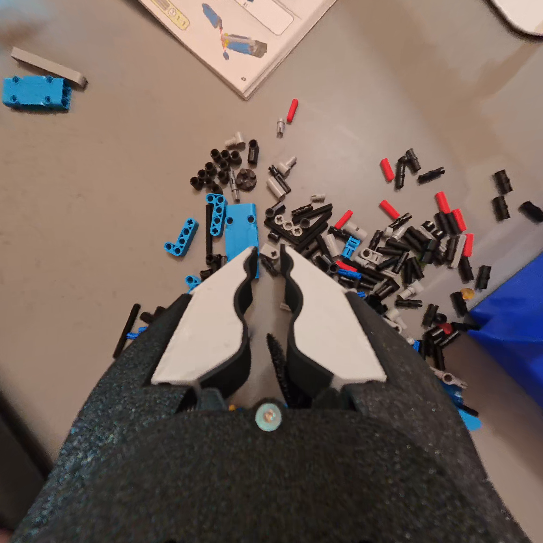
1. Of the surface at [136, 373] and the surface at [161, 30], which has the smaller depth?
The surface at [136, 373].
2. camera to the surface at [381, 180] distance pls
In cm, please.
16.7 centimeters.
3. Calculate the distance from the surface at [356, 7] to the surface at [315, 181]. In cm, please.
13.3 centimeters.
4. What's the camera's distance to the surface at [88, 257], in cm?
19.1 centimeters.
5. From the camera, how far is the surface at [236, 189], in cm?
17.4 centimeters.
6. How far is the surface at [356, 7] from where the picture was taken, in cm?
17.1 centimeters.
